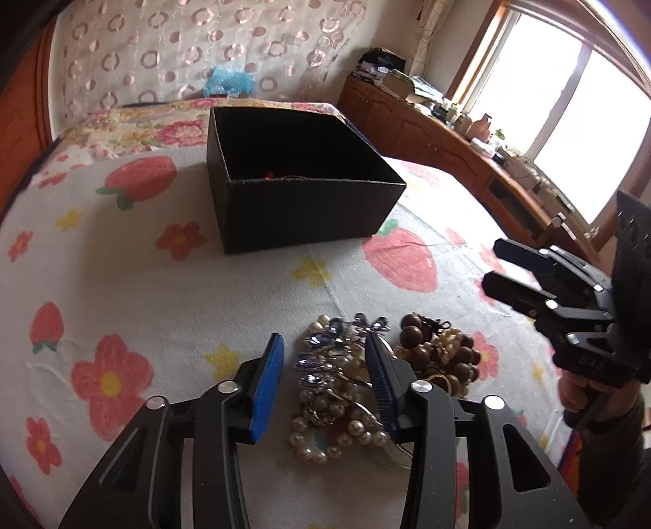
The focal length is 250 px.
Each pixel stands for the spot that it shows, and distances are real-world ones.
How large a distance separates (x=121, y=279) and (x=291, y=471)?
143 millimetres

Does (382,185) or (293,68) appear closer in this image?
(382,185)

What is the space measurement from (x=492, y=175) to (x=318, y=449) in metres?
1.37

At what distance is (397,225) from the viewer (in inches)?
9.18

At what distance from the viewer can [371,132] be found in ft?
5.38

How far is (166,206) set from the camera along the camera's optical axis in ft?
0.52

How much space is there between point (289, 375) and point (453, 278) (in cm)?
17.6

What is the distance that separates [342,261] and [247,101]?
49.64 inches

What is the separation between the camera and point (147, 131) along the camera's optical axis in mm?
677

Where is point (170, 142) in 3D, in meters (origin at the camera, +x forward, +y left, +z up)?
(0.664, 0.545, 0.472)

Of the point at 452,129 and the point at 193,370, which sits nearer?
the point at 193,370

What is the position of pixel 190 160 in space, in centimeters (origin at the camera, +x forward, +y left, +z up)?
(19.9, 13.1, 11.4)

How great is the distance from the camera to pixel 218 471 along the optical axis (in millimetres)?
41

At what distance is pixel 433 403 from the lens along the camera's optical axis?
2.55 inches

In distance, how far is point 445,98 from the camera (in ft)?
4.44

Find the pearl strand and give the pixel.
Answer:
[337,436]

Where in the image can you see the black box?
(293, 179)

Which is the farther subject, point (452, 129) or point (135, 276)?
point (452, 129)

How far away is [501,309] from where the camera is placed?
21.8cm

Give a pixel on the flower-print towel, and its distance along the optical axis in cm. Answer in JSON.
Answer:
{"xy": [162, 304], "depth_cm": 11.9}
